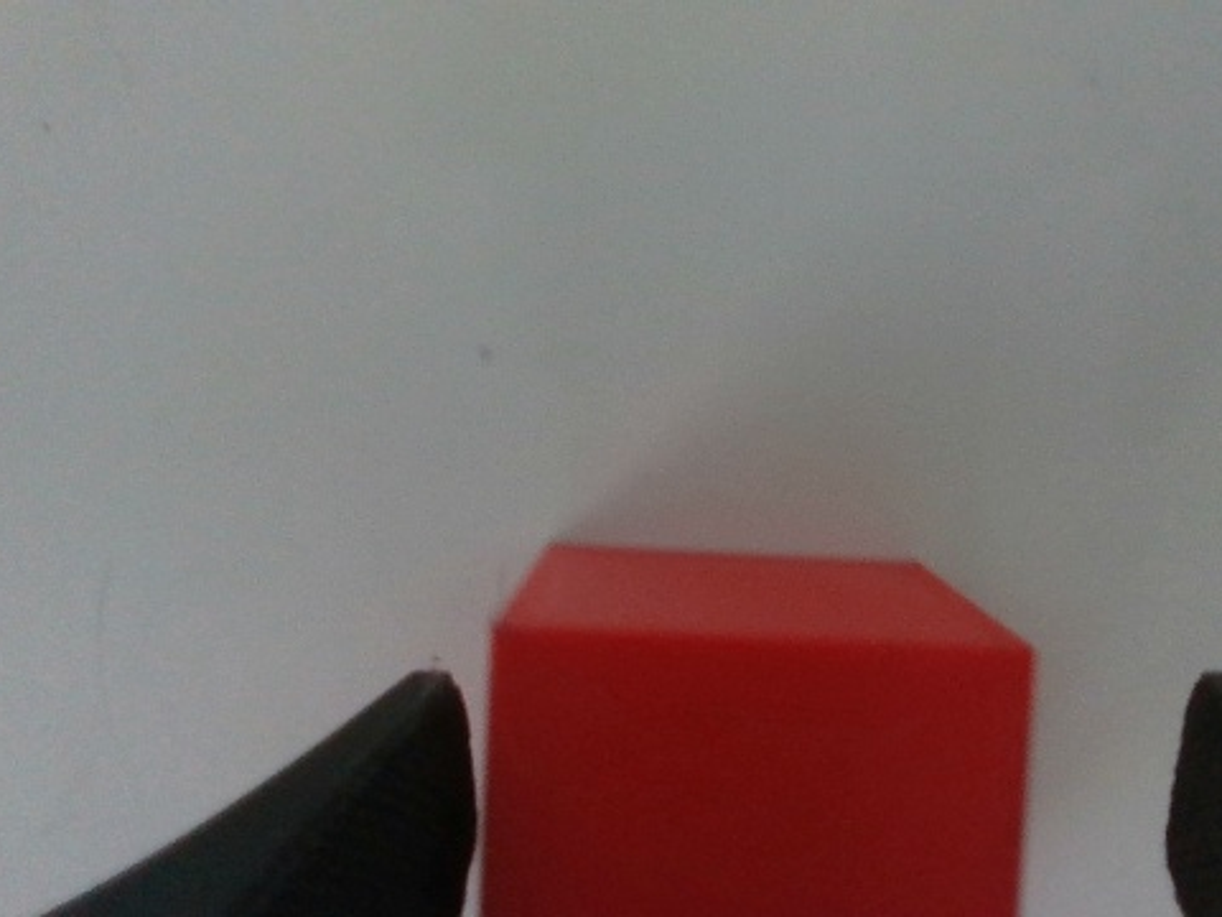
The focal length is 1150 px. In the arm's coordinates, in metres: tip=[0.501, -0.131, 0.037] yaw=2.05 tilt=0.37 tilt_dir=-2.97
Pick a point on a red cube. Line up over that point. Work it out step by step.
Red cube: pixel (762, 752)
Spot straight below the gripper: (815, 775)
Offset right in the image ≈ -0.007 m
Offset up in the image ≈ 0.004 m
Image right, in the arm's axes = (cos(yaw), sin(yaw)) = (cos(2.05), sin(2.05)) = (-0.461, 0.887)
Image up, in the arm's axes = (-sin(yaw), cos(yaw)) = (-0.887, -0.461)
Move = offset right · image right + offset up · image up = -0.007 · (-0.461, 0.887) + 0.004 · (-0.887, -0.461) = (0.000, -0.008) m
Goal = tip + move = (0.501, -0.131) + (0.000, -0.008) = (0.501, -0.139) m
Length of the move = √(0.000² + (-0.008)²) = 0.008 m
Already lined up (within 0.02 m)? 0.008 < 0.02, so yes
